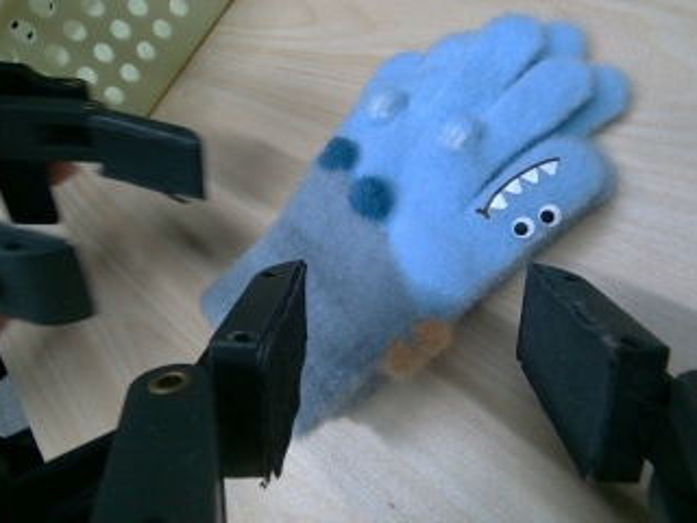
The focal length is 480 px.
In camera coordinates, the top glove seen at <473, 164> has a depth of 5.1 inches.
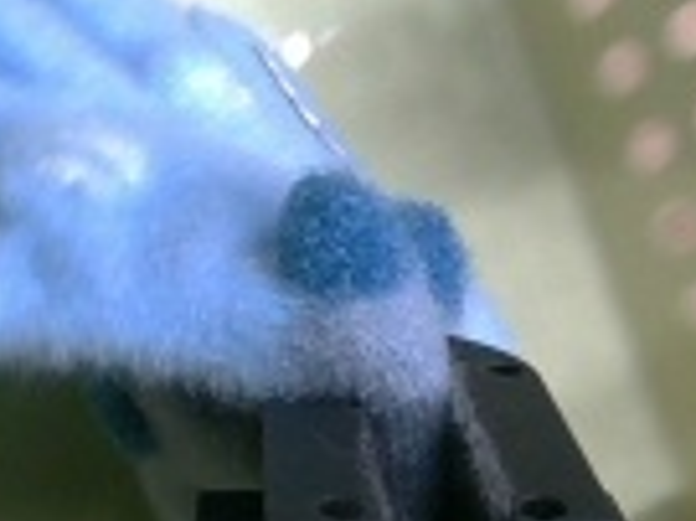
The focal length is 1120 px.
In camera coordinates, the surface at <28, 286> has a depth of 3.4 inches.
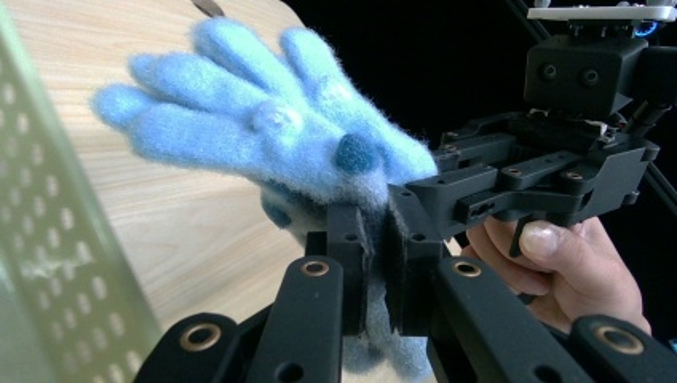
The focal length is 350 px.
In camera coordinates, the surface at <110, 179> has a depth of 8.9 inches.
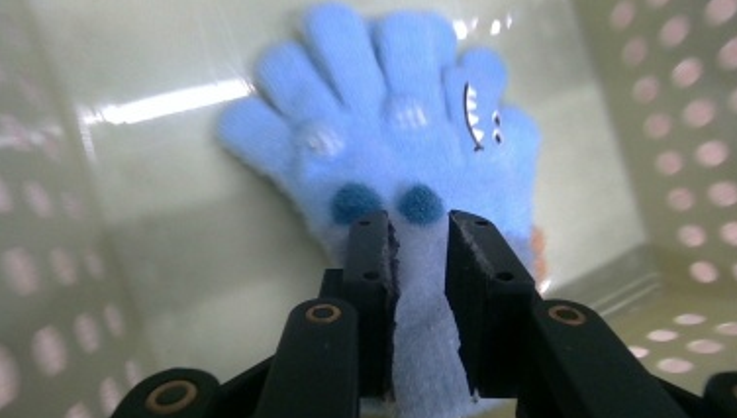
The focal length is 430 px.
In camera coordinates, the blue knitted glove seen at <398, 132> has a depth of 5.2 inches.
